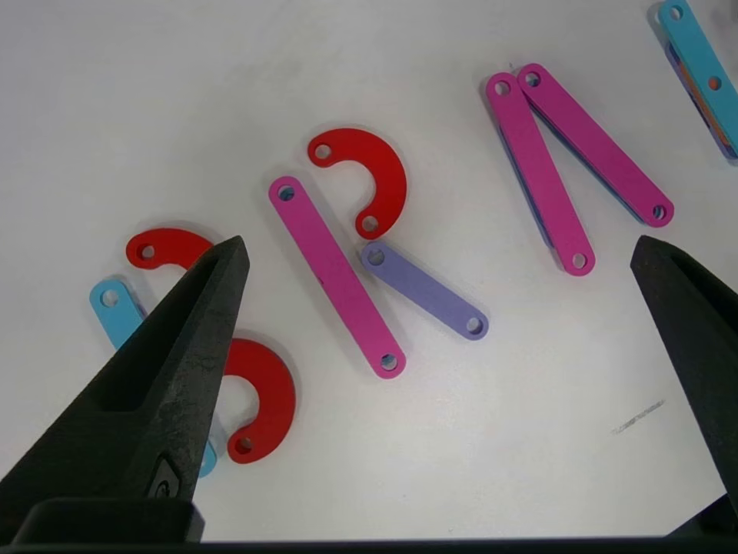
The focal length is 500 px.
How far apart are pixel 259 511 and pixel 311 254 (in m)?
0.152

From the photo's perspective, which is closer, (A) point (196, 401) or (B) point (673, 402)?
(A) point (196, 401)

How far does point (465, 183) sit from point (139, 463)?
0.258 metres

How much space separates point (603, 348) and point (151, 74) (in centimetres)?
31.6

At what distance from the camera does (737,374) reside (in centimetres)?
7.8

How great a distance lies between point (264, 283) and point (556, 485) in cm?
21.4

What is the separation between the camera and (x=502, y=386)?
29.7cm

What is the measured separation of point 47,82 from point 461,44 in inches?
9.56

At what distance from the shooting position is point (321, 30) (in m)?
0.298

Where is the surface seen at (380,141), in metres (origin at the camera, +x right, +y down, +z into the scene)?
(0.007, -0.080, 0.293)

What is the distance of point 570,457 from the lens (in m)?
0.296

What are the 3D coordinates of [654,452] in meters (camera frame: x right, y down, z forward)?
(0.179, 0.110, 0.297)

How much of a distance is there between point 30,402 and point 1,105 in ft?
0.551

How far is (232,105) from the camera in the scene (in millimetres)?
296

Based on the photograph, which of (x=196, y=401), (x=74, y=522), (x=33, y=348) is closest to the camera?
(x=74, y=522)

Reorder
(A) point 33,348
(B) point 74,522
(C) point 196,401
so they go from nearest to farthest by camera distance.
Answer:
(B) point 74,522 → (C) point 196,401 → (A) point 33,348

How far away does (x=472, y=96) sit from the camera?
0.981ft

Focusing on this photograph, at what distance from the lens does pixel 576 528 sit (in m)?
0.295

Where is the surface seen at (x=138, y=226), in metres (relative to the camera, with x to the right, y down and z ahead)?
(-0.131, -0.029, 0.293)

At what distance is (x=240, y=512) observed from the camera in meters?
0.292

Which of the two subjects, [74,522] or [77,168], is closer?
[74,522]

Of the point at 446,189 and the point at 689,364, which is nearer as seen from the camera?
the point at 689,364

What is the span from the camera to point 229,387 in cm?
29.3
